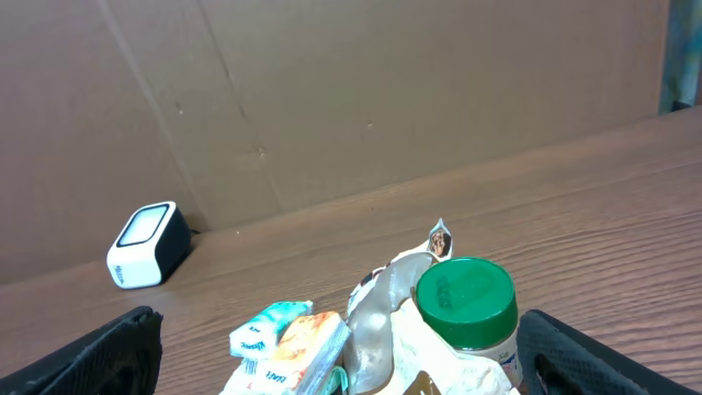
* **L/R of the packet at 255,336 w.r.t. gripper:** left
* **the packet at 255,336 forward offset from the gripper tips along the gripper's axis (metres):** 0.159
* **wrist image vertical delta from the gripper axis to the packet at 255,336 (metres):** 0.169 down
